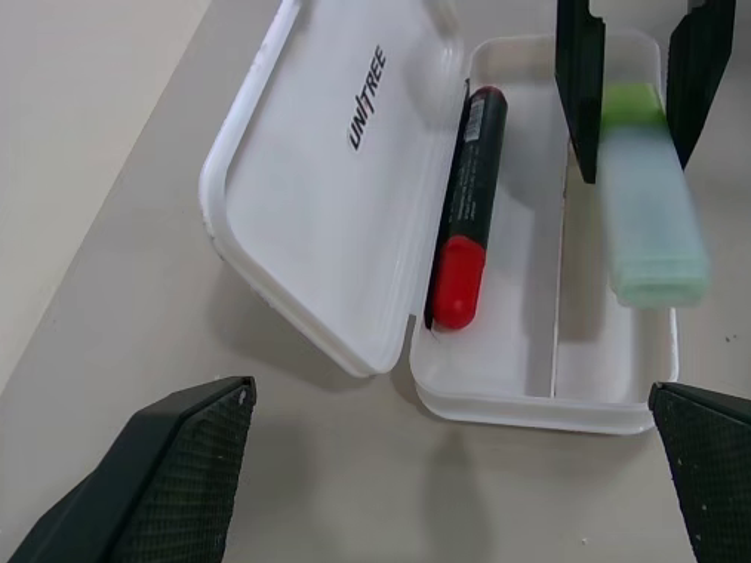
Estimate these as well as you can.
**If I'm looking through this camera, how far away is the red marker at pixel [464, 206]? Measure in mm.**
Roughly 219 mm.

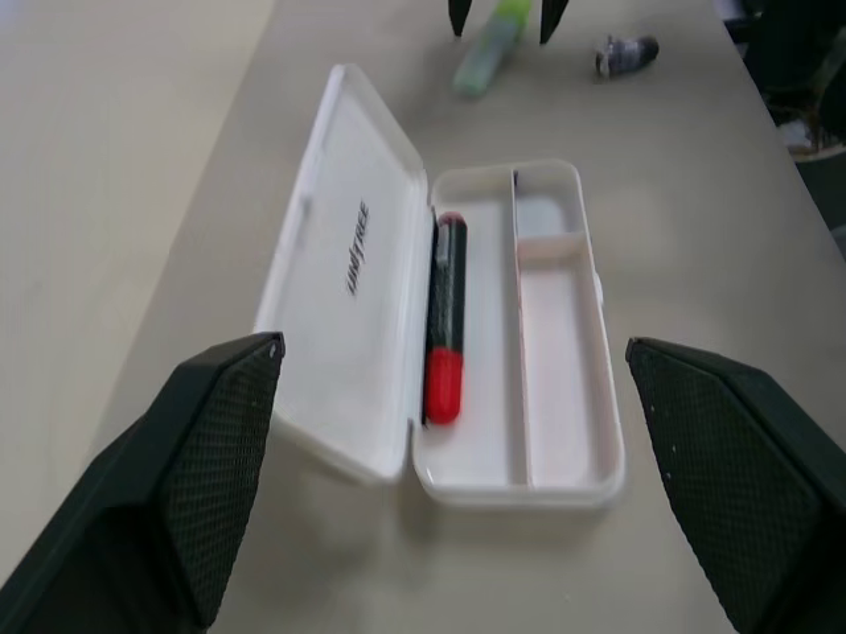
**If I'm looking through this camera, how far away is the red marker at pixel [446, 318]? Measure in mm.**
Roughly 243 mm.

